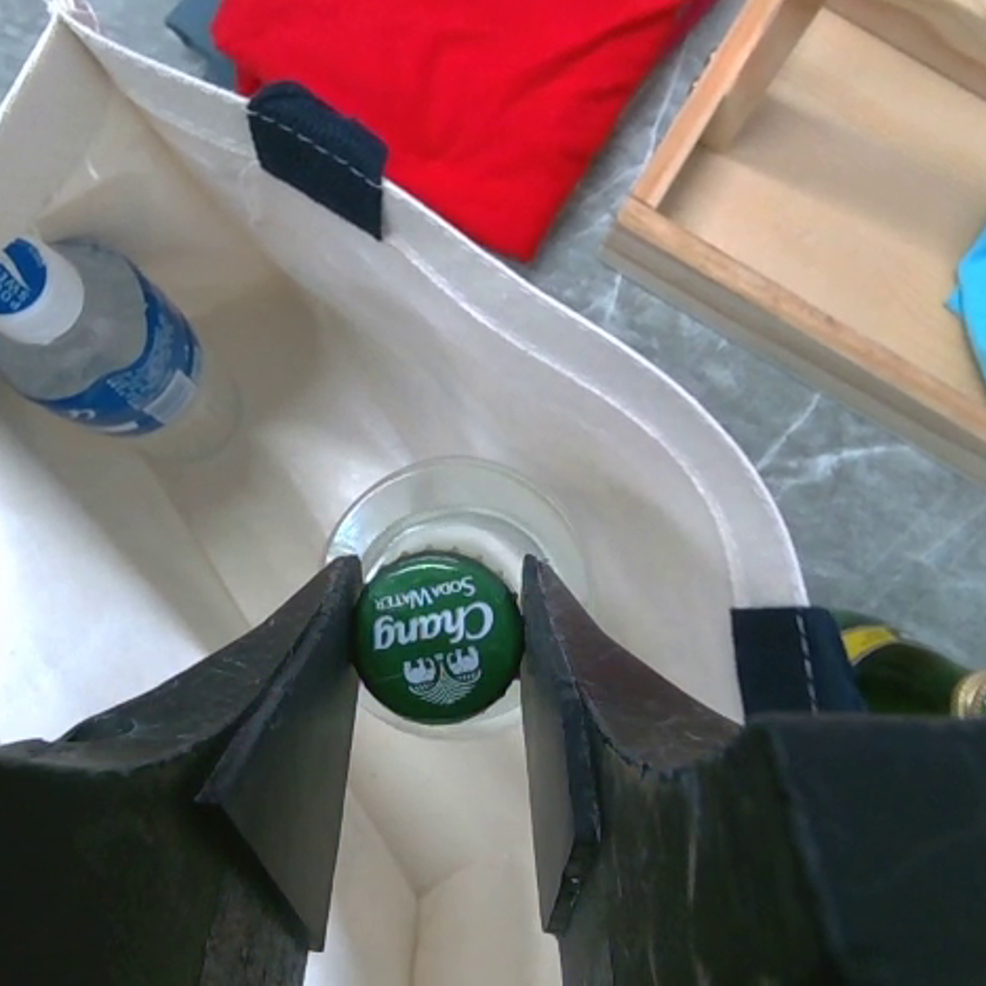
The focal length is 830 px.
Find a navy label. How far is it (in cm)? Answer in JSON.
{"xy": [142, 397], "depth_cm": 31.9}
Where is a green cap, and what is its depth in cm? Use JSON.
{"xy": [441, 628], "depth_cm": 10.7}
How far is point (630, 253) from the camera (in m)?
0.457
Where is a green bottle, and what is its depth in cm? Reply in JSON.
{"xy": [904, 675], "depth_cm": 31.7}
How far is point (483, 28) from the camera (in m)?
0.442
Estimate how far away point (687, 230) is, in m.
0.436
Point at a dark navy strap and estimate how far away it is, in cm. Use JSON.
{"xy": [793, 660], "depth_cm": 20.6}
